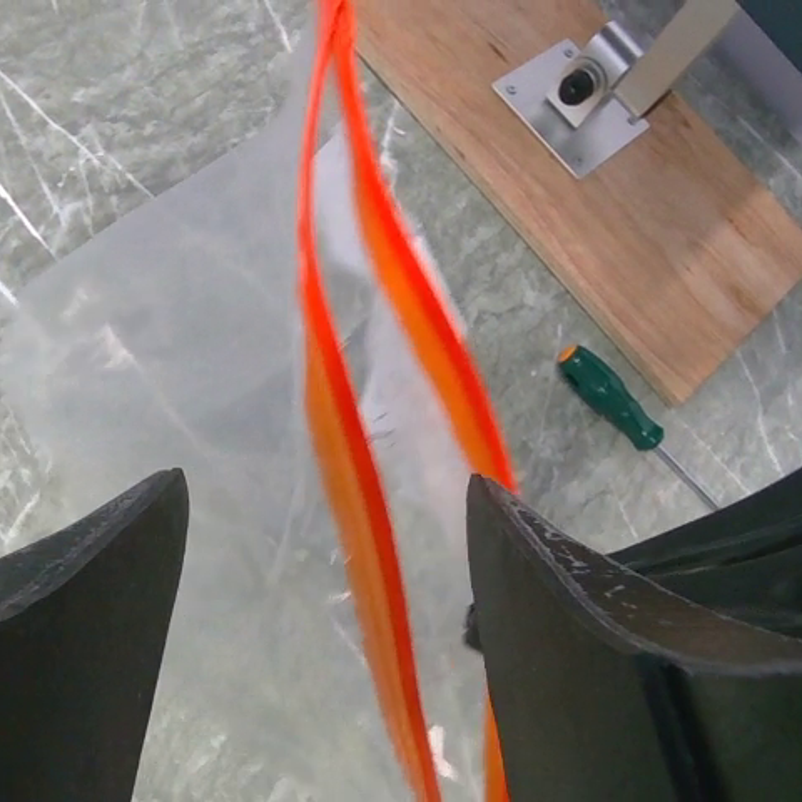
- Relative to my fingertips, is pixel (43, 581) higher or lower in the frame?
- Lower
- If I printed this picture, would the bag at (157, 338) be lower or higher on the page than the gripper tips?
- Higher
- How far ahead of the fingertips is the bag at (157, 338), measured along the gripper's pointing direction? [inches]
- 8.7 in
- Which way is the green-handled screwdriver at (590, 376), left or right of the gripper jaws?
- Right
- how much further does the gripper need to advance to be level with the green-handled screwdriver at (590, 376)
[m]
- 0.237 m
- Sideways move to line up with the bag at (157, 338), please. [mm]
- Left: 114 mm
